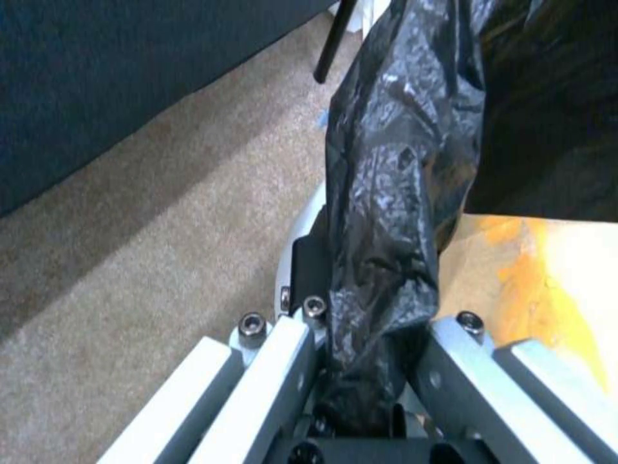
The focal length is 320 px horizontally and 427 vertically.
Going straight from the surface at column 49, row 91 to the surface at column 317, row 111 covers 45 centimeters.
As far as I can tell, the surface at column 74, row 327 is 37 centimeters from the camera.
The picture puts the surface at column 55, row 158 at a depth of 22 centimeters.
